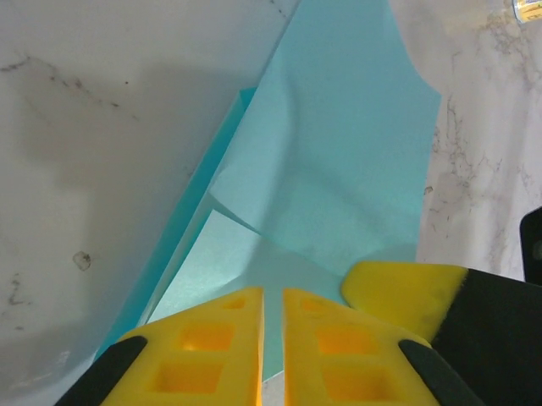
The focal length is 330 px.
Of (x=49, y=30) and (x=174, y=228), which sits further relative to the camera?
(x=174, y=228)

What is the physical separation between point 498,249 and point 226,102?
37.7 cm

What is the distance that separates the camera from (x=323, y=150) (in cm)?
14.1

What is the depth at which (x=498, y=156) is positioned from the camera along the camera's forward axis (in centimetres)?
30.6

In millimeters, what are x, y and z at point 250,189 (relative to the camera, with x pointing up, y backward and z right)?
(4, -119, -7)

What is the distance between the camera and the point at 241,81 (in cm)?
10.9

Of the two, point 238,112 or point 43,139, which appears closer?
point 43,139

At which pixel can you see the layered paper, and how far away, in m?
(339, 152), 0.149 m

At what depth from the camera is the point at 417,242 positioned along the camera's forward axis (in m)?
0.219

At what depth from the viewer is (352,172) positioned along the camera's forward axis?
0.518 feet

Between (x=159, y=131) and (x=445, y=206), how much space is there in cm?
21.7

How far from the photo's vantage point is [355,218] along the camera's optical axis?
165 mm

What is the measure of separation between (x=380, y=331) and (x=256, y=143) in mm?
74

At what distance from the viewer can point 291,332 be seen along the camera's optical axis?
0.067 meters

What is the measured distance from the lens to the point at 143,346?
2.40 inches

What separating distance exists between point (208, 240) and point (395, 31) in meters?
0.137

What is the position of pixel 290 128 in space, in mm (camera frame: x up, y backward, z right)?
(28, -127, 8)

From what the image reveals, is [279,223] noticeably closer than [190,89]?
No
